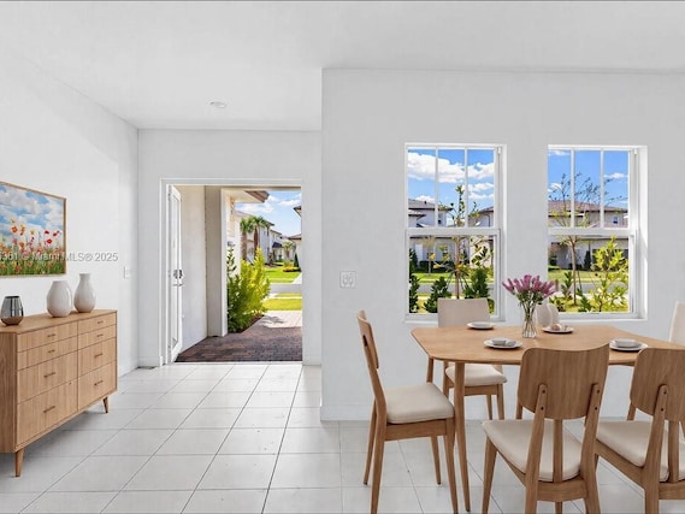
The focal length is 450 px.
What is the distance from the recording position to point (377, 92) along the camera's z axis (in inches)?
141

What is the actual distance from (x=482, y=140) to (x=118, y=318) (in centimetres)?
397

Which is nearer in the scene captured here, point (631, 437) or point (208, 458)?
point (631, 437)

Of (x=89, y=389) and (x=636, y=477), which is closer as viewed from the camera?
(x=636, y=477)

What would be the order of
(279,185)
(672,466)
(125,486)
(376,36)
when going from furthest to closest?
1. (279,185)
2. (376,36)
3. (125,486)
4. (672,466)

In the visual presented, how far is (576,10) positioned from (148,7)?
2.58 metres

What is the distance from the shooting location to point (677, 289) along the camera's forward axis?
3.65 meters

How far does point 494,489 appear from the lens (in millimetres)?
2441

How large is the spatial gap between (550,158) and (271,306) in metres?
8.53

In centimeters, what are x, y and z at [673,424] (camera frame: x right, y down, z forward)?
(130, 66, 176)

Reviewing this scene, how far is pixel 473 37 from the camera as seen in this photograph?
121 inches

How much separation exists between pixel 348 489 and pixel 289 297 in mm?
9999

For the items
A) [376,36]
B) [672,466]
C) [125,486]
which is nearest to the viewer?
[672,466]

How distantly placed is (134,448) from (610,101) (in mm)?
4434

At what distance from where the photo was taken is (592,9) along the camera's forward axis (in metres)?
2.72

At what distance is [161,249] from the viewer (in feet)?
17.2

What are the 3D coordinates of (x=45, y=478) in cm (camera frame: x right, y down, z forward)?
(-172, 128, 264)

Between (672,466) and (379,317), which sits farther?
(379,317)

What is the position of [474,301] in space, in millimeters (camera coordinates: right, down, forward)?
(963, 323, 3271)

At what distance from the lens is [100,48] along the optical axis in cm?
324

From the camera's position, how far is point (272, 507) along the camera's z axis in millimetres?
2308

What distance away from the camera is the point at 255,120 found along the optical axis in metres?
4.88

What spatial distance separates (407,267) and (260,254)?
5.58m
